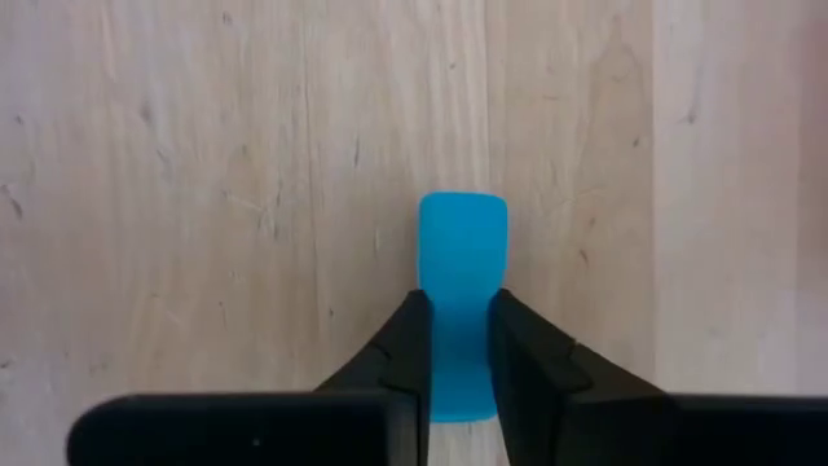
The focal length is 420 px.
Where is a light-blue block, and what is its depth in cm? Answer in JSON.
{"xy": [463, 304], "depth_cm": 9.6}
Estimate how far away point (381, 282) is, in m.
0.101
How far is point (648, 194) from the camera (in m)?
0.106
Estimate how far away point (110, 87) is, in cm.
9.2
